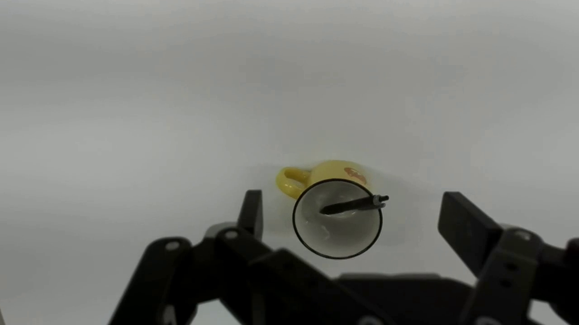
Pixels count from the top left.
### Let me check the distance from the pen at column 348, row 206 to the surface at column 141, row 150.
approx 28.7 cm

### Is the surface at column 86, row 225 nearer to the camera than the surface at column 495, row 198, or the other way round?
The nearer one is the surface at column 495, row 198.

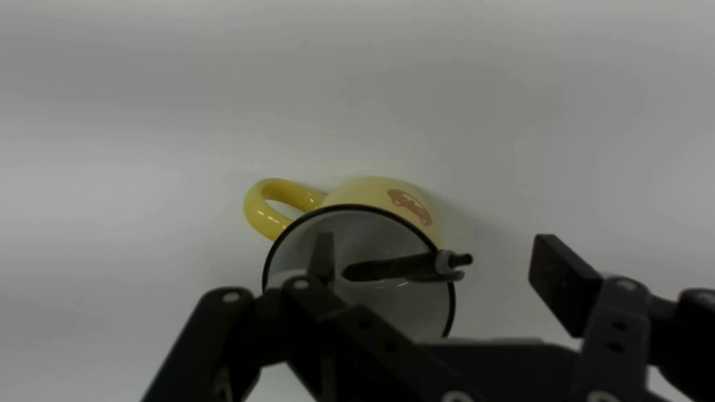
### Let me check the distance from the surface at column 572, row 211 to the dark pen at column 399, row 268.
approx 12.6 cm

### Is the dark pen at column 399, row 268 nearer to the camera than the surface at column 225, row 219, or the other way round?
The nearer one is the dark pen at column 399, row 268.

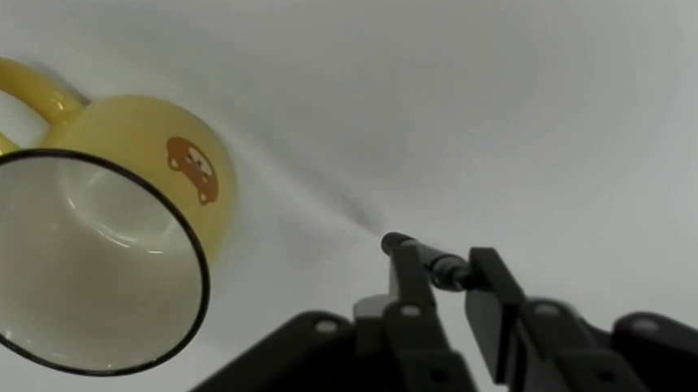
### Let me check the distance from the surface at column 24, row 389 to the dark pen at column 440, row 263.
approx 29.4 cm

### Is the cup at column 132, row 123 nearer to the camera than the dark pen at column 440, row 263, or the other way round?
The nearer one is the dark pen.

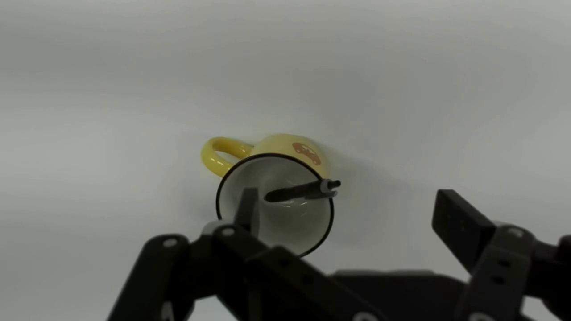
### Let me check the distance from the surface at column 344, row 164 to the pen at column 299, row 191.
approx 8.2 cm

